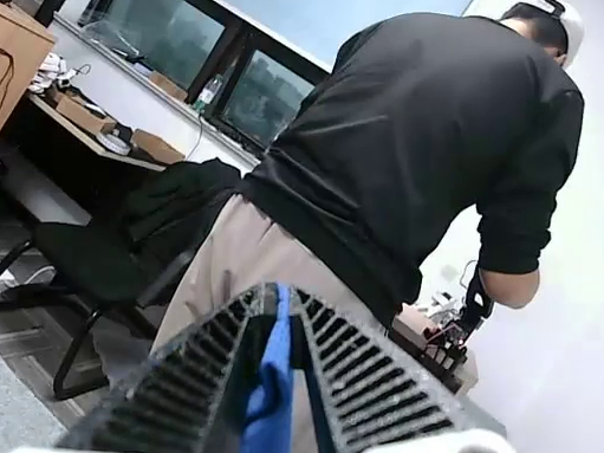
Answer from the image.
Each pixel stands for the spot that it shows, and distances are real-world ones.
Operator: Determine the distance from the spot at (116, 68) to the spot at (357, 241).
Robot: 7.4 ft
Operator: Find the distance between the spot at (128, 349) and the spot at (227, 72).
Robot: 4.3 ft
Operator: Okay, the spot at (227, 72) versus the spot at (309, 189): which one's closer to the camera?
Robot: the spot at (309, 189)
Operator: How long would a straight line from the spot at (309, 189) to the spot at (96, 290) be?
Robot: 3.5 ft
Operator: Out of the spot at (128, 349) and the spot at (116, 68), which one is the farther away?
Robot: the spot at (116, 68)
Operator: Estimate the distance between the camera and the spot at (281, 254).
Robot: 2.6 ft
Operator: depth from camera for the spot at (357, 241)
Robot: 2.5 ft
